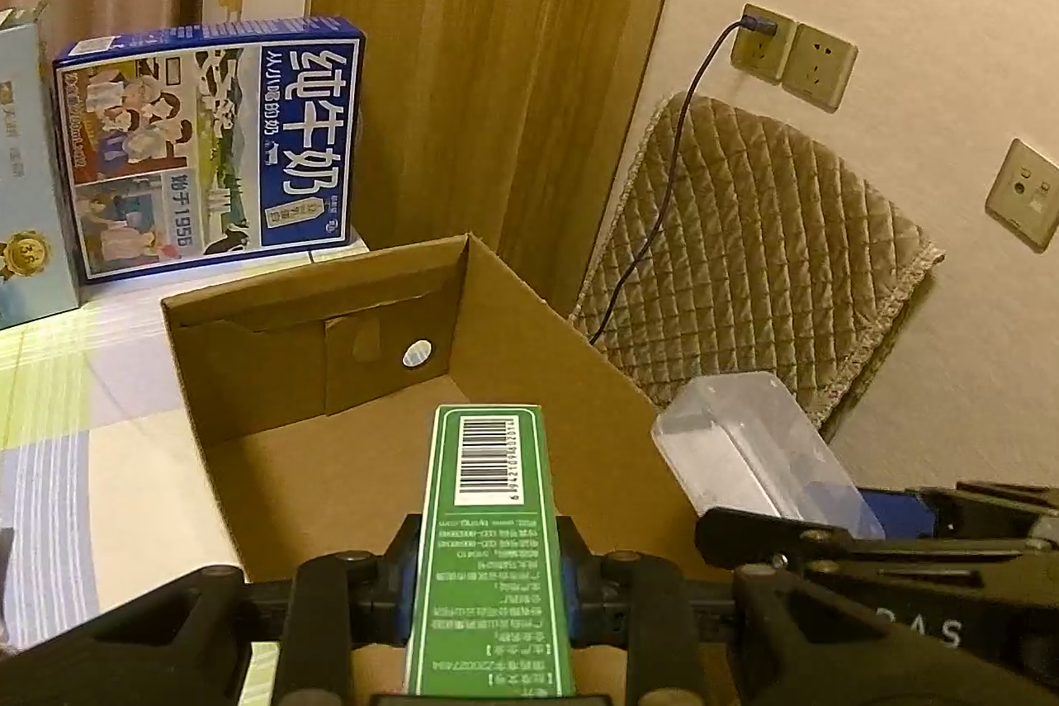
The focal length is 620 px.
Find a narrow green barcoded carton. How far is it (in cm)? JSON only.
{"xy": [491, 618], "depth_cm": 10.4}
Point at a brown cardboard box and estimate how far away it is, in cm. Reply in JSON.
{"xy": [312, 419], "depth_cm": 43.5}
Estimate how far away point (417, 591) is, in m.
0.110
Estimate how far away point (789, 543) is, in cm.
15.0
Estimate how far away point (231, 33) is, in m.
0.434
